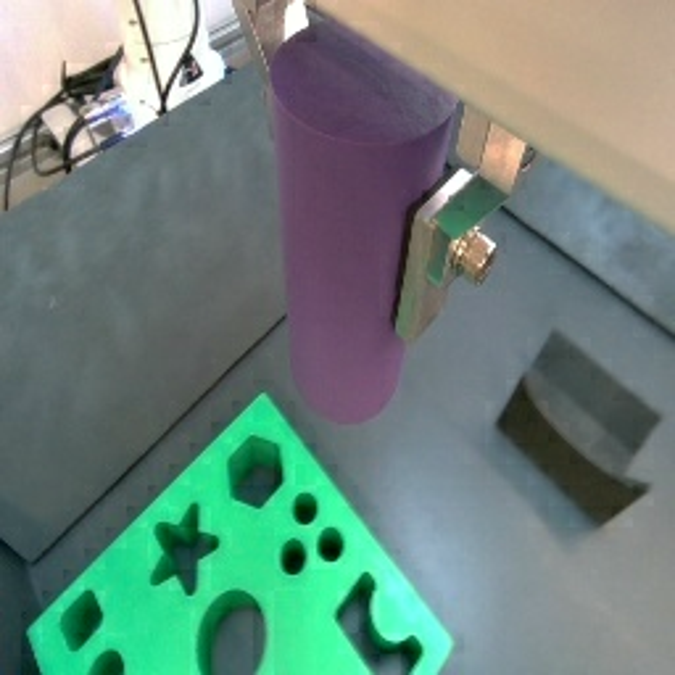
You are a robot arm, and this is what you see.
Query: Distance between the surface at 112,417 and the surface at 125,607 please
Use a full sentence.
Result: Measured in 3D, the distance from the surface at 112,417 to the surface at 125,607 is 140 mm.
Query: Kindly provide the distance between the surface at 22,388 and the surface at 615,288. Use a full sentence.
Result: The segment joining the surface at 22,388 and the surface at 615,288 has a length of 666 mm.
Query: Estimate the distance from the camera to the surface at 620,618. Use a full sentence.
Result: The distance between the lens and the surface at 620,618 is 360 mm.
